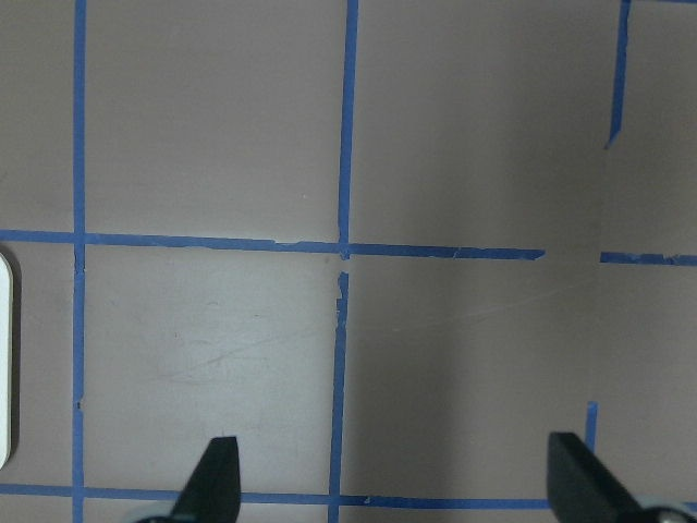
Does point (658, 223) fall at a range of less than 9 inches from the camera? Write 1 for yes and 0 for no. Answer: 0
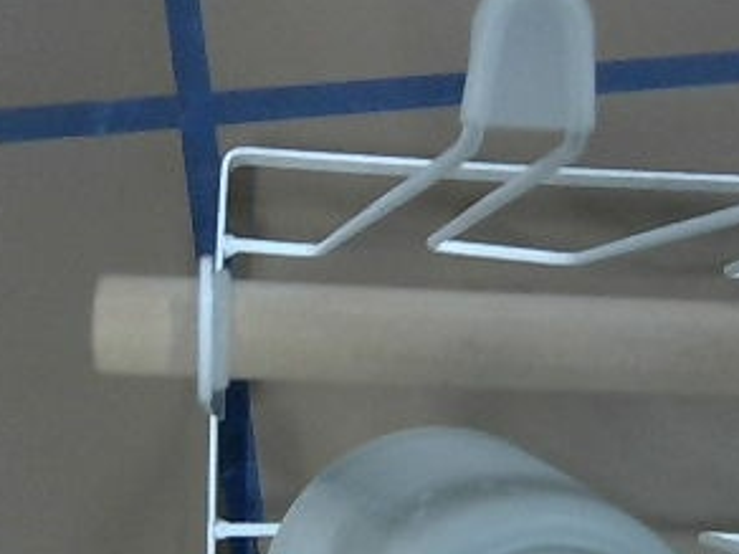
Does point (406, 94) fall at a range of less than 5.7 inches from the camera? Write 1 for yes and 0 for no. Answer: 0
